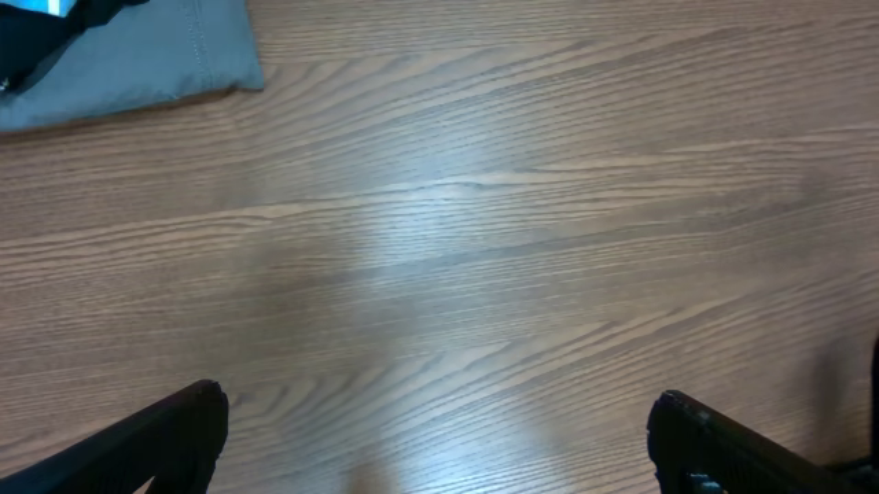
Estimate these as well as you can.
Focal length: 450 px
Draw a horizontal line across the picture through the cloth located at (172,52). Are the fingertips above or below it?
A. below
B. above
A
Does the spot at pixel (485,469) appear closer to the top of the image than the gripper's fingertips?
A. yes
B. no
B
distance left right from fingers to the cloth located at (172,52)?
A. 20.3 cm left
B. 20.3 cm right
A
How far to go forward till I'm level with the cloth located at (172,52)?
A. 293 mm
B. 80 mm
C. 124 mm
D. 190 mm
A
